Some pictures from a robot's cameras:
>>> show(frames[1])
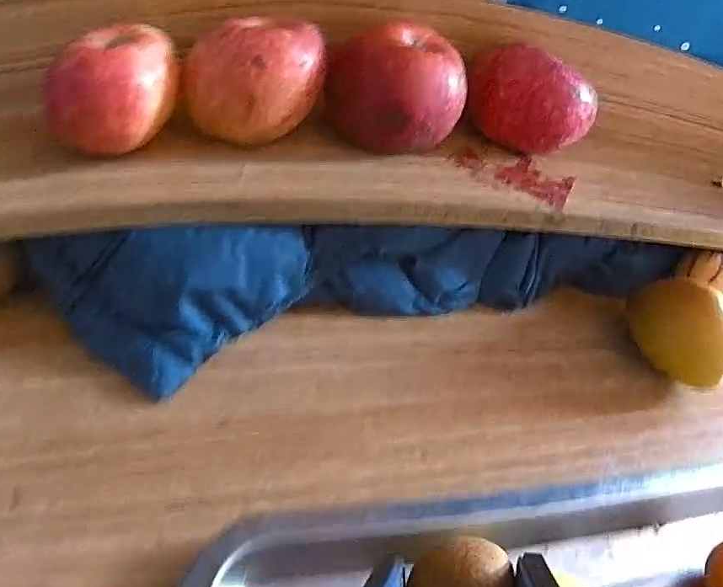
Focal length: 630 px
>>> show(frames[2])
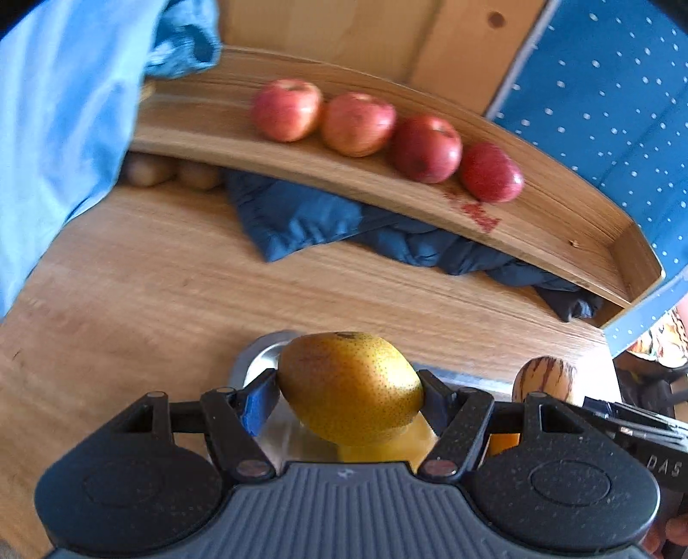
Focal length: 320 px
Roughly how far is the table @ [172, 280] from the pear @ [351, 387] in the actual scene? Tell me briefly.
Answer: Roughly 19.2 cm.
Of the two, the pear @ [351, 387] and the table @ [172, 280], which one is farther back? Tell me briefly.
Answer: The table sits farther back.
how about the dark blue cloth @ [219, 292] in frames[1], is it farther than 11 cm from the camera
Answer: yes
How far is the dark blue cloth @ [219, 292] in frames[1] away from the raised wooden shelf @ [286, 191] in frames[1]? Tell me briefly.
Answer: My estimate is 5.1 cm.
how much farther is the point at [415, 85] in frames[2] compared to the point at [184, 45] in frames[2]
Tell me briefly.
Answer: My estimate is 7.2 cm.
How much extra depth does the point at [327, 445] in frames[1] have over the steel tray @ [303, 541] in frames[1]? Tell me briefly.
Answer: It's 4.9 cm deeper.
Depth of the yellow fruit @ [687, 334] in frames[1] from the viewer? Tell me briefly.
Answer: Maybe 28.3 cm.
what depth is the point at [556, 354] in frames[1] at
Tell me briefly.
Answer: 30.8 cm, roughly.
